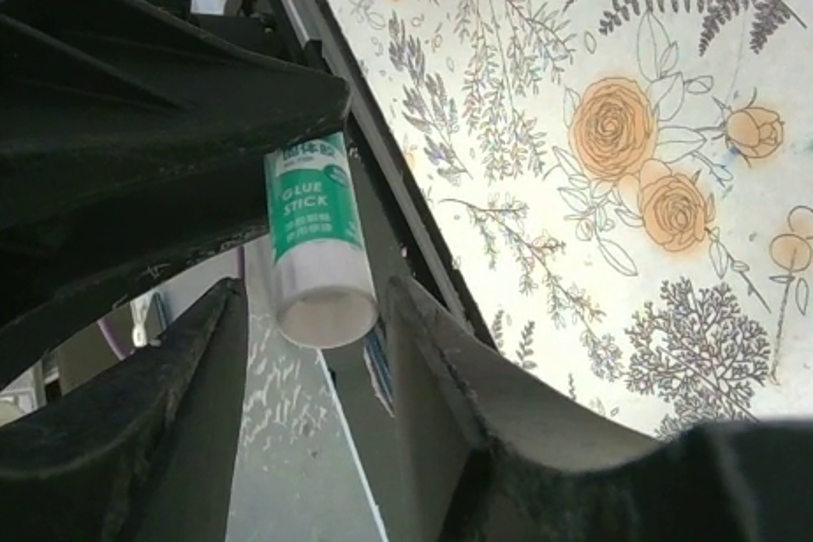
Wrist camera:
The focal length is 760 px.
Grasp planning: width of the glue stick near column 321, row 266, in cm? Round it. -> Around 2 centimeters.
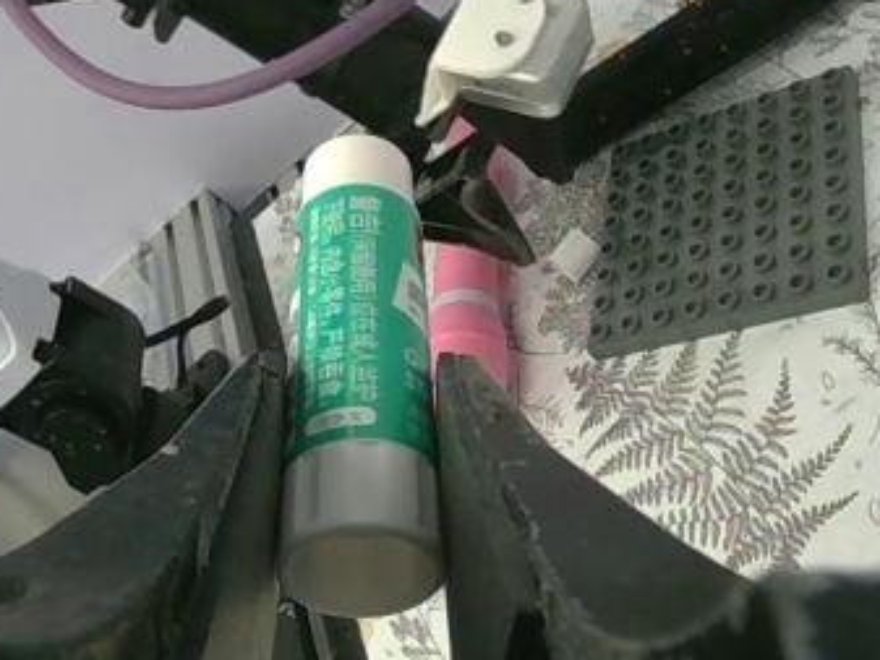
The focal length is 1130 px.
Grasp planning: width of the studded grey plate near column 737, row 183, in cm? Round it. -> Around 13 centimeters.
